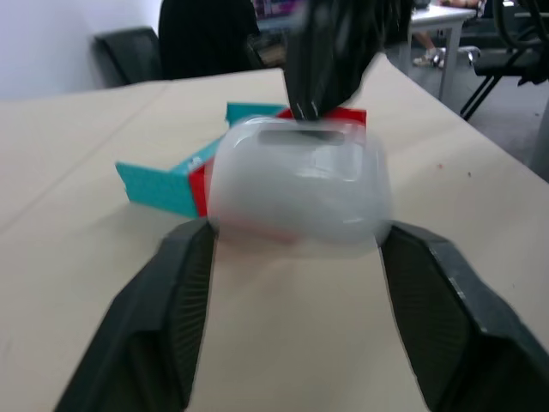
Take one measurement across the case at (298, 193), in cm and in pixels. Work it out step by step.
Actual size ~ 3.5 cm
Endpoints: (297, 238), (301, 121)
Size in pixels = sqrt((301 - 297)**2 + (238 - 121)**2) = 117 px
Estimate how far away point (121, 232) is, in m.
0.249
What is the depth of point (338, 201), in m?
0.090
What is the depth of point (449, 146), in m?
0.319
